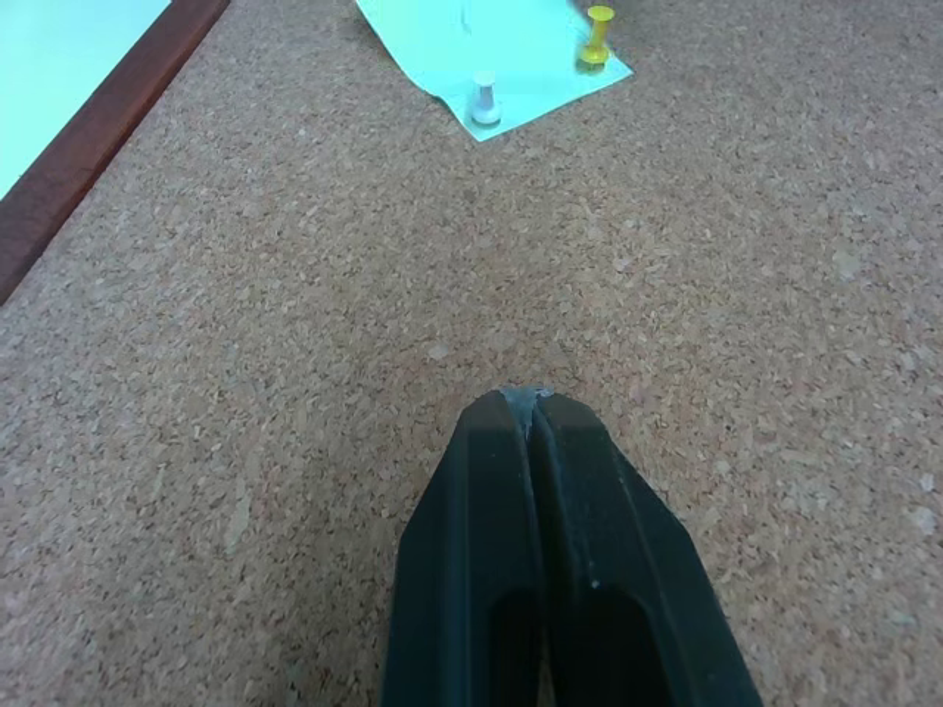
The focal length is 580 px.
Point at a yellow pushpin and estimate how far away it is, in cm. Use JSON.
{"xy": [594, 55], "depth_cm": 15.6}
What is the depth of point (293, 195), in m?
0.138
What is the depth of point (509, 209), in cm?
13.2
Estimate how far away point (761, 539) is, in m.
0.092
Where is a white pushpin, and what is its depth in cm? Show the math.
Location: (486, 111)
Edges: (486, 71), (486, 124)
Size in the image = 124 - 71 = 53 px
Actual size ≈ 1.3 cm
Distance from the camera = focal length · actual size / size in the image = 580 · 1.3 / 53 = 14.2 cm
